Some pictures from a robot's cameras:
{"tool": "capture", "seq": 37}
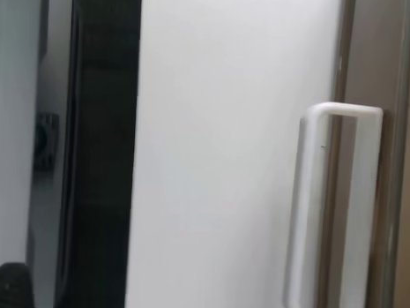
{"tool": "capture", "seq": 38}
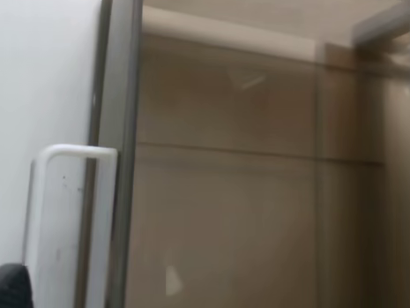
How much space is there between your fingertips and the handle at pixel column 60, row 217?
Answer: 19.8 cm
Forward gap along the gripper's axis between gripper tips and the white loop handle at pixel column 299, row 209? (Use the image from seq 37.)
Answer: 10.5 cm
